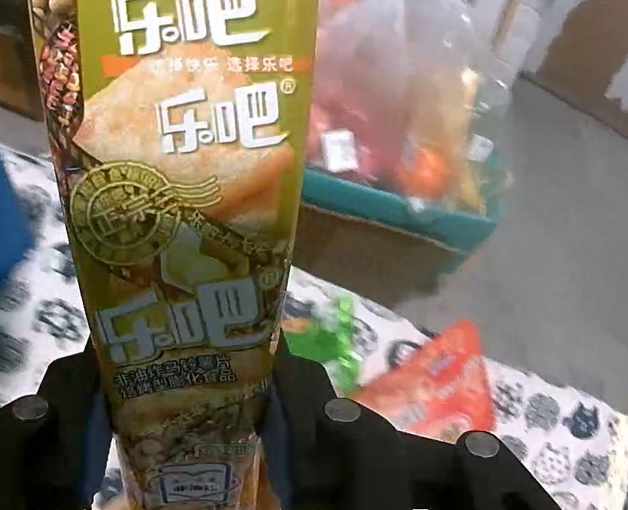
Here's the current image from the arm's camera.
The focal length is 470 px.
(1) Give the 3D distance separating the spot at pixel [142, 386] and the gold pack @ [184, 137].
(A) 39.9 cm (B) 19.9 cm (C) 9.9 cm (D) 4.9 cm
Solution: (D)
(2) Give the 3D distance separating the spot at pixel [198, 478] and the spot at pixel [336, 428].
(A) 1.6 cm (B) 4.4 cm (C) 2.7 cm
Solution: (B)
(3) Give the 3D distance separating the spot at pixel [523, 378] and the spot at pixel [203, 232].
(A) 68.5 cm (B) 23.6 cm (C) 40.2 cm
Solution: (C)
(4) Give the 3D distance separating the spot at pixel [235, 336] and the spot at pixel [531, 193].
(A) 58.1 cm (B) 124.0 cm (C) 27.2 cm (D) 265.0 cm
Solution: (B)
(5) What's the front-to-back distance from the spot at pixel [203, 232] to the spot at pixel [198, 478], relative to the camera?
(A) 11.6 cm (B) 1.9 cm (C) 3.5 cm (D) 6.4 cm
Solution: (C)
